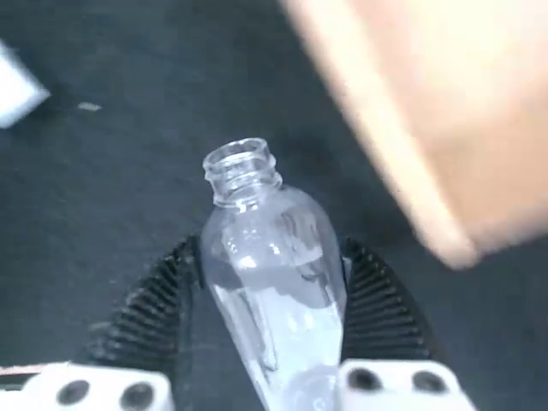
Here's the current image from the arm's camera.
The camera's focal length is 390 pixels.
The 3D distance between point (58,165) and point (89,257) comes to 3.9 cm.
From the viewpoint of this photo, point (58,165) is 13.7 cm away.
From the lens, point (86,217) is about 14.6 cm away.
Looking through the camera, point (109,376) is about 7.8 cm away.
